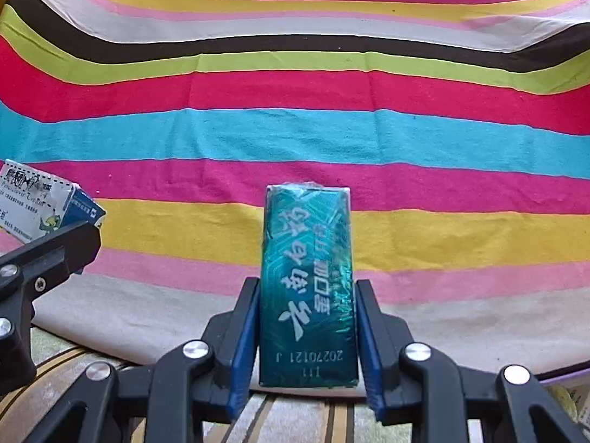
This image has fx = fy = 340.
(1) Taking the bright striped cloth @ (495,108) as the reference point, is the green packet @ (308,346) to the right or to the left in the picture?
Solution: Left
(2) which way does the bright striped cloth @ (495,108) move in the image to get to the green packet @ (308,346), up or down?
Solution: Down
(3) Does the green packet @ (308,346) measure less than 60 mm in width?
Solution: Yes
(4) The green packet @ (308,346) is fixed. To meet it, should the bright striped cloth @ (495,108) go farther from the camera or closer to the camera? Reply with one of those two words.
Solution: Closer
